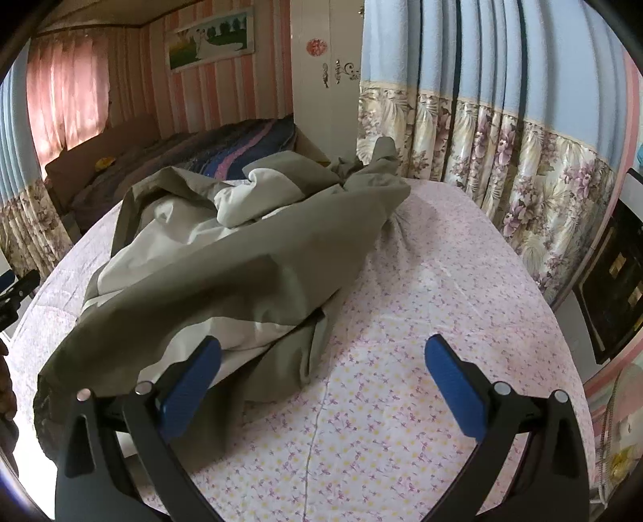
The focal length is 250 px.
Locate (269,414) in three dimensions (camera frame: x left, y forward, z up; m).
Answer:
(0.047, 0.185, -0.132)

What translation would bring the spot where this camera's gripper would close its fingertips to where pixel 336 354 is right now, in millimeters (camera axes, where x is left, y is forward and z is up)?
(-13, 101, -52)

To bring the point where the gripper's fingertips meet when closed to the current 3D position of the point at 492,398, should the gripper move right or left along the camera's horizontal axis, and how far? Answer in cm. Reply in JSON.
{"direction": "right", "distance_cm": 5.6}

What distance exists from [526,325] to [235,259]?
33.6 cm

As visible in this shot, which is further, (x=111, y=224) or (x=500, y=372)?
(x=111, y=224)

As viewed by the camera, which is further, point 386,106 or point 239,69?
point 239,69

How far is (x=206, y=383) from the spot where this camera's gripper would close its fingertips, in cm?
6.7

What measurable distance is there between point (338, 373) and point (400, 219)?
29.5 centimetres

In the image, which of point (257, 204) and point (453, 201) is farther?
point (453, 201)

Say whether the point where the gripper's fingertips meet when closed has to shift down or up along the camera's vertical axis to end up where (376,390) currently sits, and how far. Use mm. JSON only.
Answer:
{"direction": "down", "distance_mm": 78}

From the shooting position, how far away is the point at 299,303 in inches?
8.21

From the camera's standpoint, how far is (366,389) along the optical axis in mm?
201

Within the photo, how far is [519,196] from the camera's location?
0.490m

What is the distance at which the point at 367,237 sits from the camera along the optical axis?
0.248m

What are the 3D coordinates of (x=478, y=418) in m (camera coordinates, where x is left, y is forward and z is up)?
(-0.051, 0.057, -0.050)

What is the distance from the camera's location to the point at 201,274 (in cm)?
17.4

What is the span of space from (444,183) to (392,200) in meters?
0.375

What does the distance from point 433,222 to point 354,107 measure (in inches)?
92.40

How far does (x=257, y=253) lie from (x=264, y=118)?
3.270 m

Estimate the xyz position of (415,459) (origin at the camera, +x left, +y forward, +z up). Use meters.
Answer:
(-0.076, 0.145, -0.161)

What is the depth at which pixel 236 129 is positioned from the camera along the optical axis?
2322 millimetres

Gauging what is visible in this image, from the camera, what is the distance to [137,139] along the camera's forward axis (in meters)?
2.314

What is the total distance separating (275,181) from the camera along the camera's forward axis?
1.123 ft

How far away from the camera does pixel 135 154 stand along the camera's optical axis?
1.985 meters

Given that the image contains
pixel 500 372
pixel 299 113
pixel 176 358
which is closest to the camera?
pixel 176 358

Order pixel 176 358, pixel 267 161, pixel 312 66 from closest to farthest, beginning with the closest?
pixel 176 358
pixel 267 161
pixel 312 66

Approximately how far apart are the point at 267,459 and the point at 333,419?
6.8 centimetres
